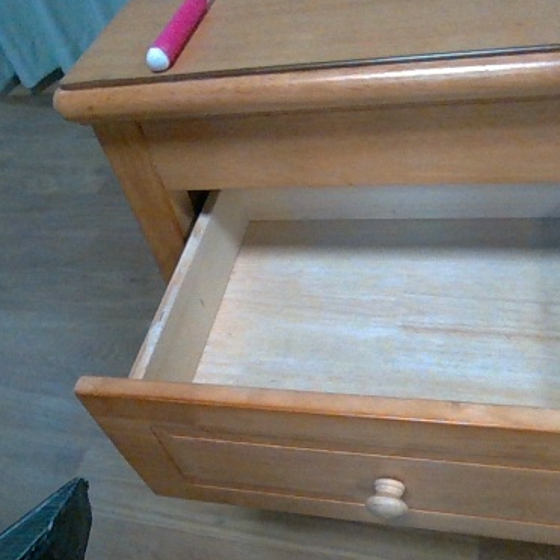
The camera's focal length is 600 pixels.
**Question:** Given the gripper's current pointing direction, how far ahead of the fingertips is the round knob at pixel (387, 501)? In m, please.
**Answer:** 0.184

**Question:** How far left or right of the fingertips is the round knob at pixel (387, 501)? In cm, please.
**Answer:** 5.5 to the right

